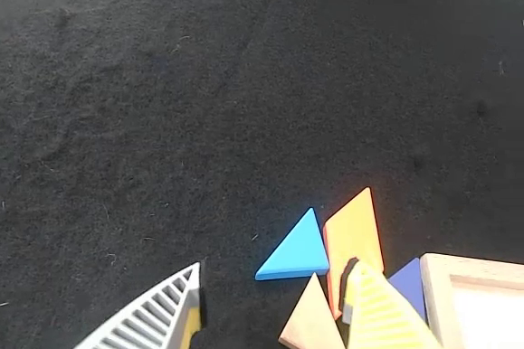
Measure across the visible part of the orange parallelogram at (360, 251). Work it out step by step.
Physical size: about 2.6 cm
Opposite edges: (327, 255), (381, 250)
Size in the image = sqrt((381 - 327)^2 + (255 - 250)^2) = 54 px
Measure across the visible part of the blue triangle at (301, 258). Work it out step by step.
Physical size: about 2.3 cm
Opposite edges: (281, 241), (321, 274)
Size in the image = sqrt((321 - 281)^2 + (274 - 241)^2) = 52 px
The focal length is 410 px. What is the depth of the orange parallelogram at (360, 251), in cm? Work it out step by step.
Depth = focal length * physical size / size in the image = 410 * 2.6 / 54 = 19.7 cm
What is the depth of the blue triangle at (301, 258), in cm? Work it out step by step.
Depth = focal length * physical size / size in the image = 410 * 2.3 / 52 = 18.1 cm
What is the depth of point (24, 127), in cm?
22.7
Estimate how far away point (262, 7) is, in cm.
30.2
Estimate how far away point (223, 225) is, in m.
0.205
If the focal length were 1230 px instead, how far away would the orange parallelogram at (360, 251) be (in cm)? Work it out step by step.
Depth = focal length * physical size / size in the image = 1230 * 2.6 / 54 = 59.2 cm
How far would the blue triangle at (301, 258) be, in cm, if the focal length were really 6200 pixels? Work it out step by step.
Depth = focal length * physical size / size in the image = 6200 * 2.3 / 52 = 274.2 cm
